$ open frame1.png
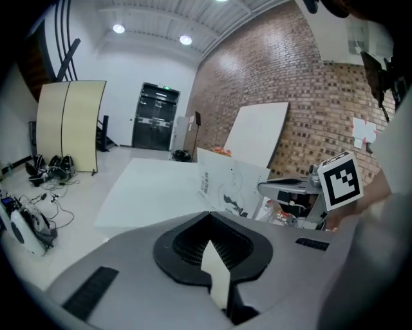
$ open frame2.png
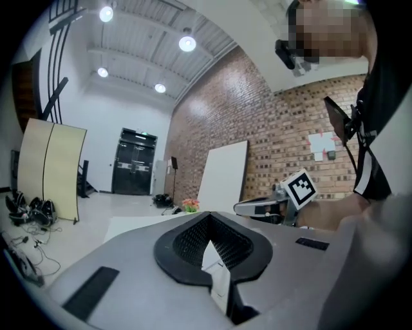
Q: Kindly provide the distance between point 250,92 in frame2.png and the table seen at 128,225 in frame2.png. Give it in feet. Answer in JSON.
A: {"value_ft": 8.1}
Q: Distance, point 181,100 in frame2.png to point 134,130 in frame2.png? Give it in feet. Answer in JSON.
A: {"value_ft": 9.7}
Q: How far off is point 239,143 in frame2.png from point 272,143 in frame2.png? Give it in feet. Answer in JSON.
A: {"value_ft": 1.7}
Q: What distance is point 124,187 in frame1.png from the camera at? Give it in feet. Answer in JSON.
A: {"value_ft": 1.0}
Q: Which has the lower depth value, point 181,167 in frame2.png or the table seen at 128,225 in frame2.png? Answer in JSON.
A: {"value": "table seen at 128,225 in frame2.png"}
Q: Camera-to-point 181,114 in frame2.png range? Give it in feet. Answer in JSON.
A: {"value_ft": 13.7}
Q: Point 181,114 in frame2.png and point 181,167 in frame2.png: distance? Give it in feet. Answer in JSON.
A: {"value_ft": 8.7}
